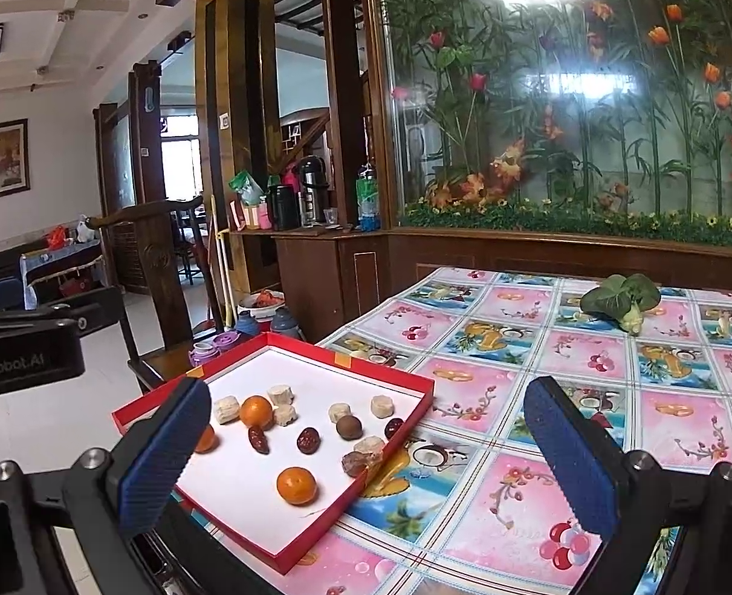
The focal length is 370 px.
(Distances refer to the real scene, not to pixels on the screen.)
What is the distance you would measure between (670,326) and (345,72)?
5.583 ft

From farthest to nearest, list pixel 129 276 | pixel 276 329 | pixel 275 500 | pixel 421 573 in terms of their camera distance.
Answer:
pixel 129 276
pixel 276 329
pixel 275 500
pixel 421 573

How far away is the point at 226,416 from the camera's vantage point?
348mm

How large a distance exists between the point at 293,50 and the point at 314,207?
9.865 ft

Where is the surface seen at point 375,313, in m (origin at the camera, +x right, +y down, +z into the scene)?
(0.015, 0.027, 0.629)

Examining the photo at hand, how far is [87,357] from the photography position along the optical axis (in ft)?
6.886

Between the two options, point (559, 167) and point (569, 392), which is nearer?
point (569, 392)

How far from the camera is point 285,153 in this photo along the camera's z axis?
7.239 feet

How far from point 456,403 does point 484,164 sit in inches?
48.62

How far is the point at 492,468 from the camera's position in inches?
11.32

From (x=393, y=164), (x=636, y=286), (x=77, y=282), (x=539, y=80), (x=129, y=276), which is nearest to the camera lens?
(x=636, y=286)

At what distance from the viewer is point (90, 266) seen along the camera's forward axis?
3109 mm

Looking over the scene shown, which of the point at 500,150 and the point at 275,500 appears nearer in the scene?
the point at 275,500

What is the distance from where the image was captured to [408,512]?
25.4cm

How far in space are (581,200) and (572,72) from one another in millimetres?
507

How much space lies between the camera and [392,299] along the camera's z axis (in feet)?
2.243

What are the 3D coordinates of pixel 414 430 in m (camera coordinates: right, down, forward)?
(0.049, 0.133, 0.354)

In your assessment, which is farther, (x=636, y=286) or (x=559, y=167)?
(x=559, y=167)

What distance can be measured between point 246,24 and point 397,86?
4.051 ft

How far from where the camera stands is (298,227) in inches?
74.16

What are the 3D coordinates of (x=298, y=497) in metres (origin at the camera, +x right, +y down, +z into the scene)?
(-0.051, 0.155, 0.254)

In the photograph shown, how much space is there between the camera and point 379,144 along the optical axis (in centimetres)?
155.0

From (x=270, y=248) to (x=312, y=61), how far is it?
321.8 centimetres
